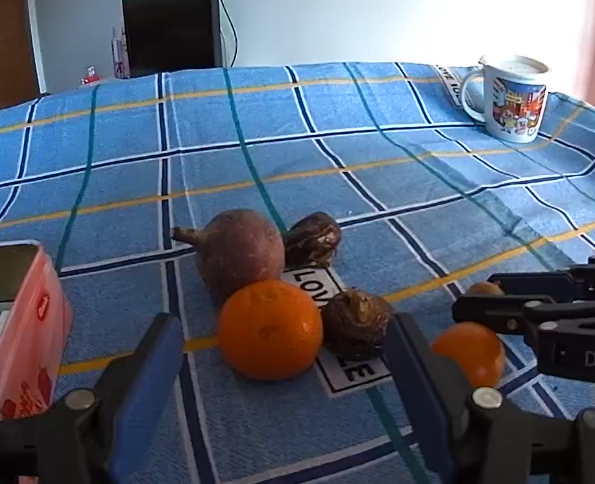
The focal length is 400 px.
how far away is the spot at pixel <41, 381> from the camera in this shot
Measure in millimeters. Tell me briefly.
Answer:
145 mm or so.
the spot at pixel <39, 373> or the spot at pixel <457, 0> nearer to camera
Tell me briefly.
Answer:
The spot at pixel <39, 373> is closer to the camera.
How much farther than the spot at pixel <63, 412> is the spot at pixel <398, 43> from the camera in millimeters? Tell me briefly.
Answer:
1119 mm behind.
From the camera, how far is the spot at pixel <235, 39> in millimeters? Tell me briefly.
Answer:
Roughly 1603 mm.
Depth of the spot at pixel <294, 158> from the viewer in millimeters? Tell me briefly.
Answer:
Around 365 mm.
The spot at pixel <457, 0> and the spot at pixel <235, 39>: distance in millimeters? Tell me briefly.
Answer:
Best guess: 1007 mm.
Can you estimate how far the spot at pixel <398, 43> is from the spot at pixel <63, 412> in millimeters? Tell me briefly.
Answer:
About 1377 mm apart.
